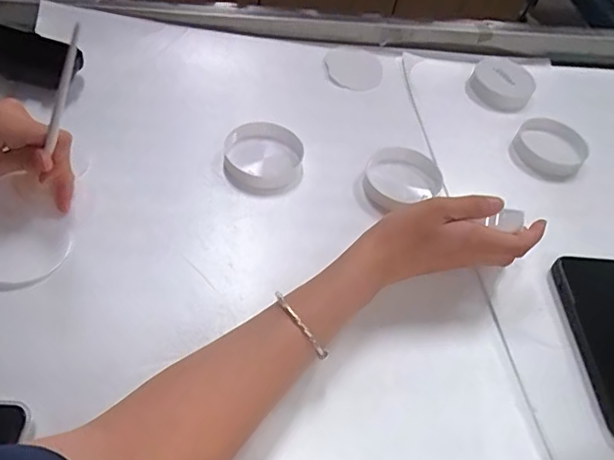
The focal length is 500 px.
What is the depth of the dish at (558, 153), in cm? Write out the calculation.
Edges: (519, 128), (580, 168)
Real size ~ 8.1 cm
Size in the image = sqrt((580 - 519)**2 + (168 - 128)**2) = 73 px
Depth = focal length * real size / size in the image = 500 * 8.1 / 73 = 55.5 cm
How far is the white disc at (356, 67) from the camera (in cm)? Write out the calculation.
Edges: (325, 69), (382, 69)
Real size ~ 7.0 cm
Size in the image = 382 - 325 = 57 px
Depth = focal length * real size / size in the image = 500 * 7.0 / 57 = 61.4 cm
